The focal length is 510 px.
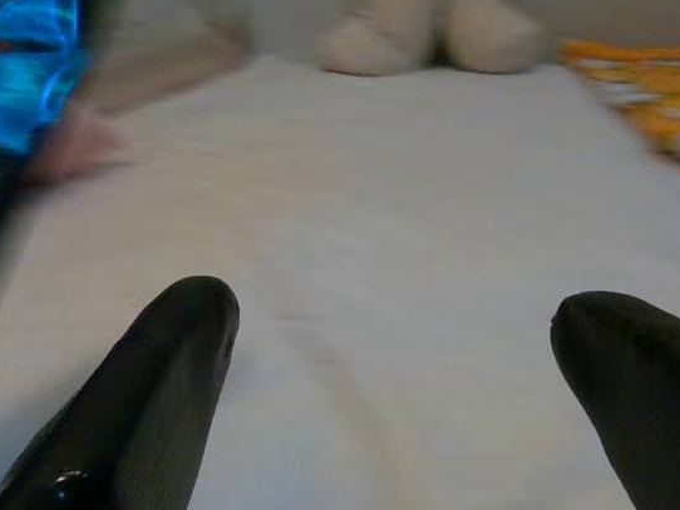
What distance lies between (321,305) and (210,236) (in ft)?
0.476

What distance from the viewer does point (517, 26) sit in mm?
968

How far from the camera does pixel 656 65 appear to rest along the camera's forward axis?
96.3cm

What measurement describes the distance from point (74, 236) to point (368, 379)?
30.1 centimetres

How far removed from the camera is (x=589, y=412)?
0.092 m

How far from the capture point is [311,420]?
0.860 feet

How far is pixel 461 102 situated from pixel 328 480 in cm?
73.6

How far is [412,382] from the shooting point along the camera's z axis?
283mm

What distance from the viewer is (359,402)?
272mm

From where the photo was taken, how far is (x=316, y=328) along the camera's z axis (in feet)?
1.072

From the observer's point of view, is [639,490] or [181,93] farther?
[181,93]

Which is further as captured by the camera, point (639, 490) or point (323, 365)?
point (323, 365)

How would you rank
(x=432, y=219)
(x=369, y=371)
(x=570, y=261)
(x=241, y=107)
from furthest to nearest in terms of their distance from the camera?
(x=241, y=107) → (x=432, y=219) → (x=570, y=261) → (x=369, y=371)

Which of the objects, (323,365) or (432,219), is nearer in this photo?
(323,365)

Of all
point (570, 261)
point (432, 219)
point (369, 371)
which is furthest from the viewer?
point (432, 219)

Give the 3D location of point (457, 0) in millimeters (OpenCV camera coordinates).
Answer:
(231, -501, 996)

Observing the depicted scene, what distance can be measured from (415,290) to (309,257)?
0.308 ft

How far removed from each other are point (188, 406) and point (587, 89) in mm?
961

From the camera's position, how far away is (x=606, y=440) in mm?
86

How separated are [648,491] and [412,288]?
0.954ft

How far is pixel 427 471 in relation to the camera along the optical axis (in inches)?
9.24

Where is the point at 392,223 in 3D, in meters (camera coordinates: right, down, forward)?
(0.047, -0.028, 0.461)

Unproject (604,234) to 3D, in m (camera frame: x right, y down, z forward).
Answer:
(0.227, -0.017, 0.428)
